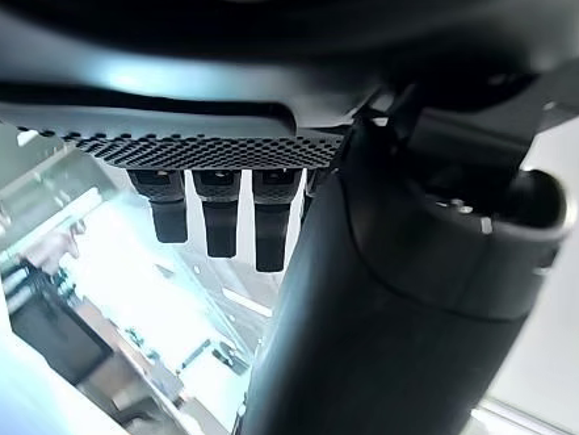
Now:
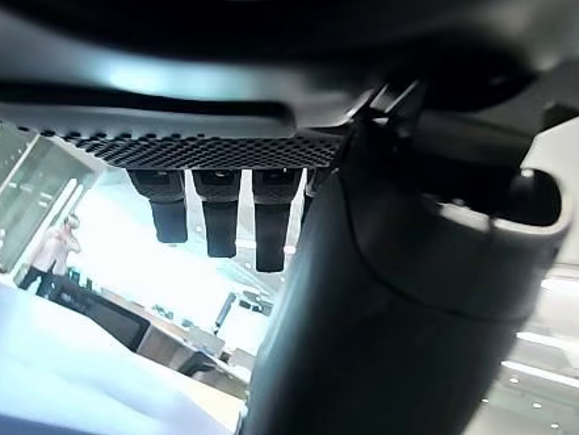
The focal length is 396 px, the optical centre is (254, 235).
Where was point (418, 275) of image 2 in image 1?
on the gripper
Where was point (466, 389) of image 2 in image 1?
on the gripper
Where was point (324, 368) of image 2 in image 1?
on the gripper
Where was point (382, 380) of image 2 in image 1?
on the gripper
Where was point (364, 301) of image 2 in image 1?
on the gripper
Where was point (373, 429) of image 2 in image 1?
on the gripper
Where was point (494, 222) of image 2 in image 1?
on the gripper
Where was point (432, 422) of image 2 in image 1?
on the gripper
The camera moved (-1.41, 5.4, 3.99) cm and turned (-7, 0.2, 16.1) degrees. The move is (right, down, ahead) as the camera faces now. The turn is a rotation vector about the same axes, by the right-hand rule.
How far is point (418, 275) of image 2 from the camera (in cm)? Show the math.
Same point in image 1: it moves with the camera, so can't triangulate
Depth ≈ 5.9 cm
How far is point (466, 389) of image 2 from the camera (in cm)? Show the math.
Same point in image 1: it moves with the camera, so can't triangulate
Depth ≈ 6.7 cm
